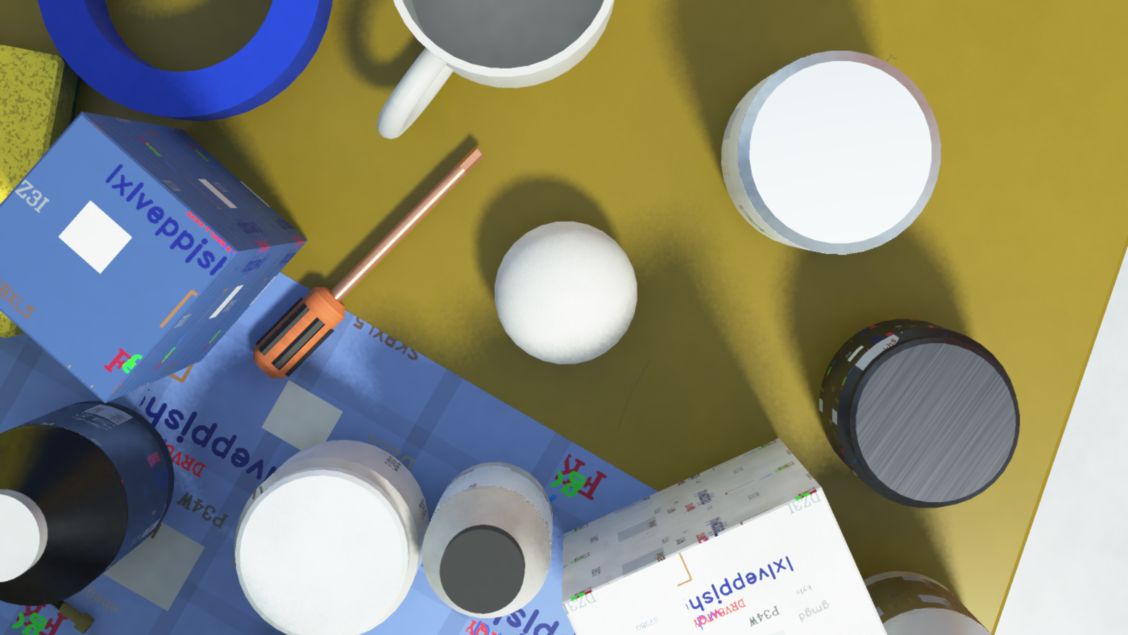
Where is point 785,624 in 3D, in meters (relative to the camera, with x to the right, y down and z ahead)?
(0.075, 0.104, 0.845)

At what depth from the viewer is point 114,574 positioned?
1.021m

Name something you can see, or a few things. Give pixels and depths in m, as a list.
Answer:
- box [134, 252]: 0.804 m
- mug [490, 46]: 1.006 m

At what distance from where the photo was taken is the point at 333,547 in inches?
36.40

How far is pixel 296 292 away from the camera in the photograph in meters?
1.015

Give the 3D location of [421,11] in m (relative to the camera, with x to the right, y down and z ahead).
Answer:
(-0.057, -0.124, 1.006)

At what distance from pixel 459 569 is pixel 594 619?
0.193 ft

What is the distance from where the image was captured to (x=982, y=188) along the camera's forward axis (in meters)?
1.012

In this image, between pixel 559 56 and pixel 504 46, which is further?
pixel 504 46

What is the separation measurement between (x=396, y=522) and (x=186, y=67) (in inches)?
8.57

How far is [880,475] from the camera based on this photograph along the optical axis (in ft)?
3.027

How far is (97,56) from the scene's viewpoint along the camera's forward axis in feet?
3.160

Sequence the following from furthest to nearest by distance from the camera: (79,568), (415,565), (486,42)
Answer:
(486,42) → (415,565) → (79,568)

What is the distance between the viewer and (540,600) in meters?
1.021

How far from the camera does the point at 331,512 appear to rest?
924 mm

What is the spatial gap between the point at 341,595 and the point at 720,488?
0.149 m

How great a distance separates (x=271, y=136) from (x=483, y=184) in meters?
0.088

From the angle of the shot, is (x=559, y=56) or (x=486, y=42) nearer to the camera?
(x=559, y=56)
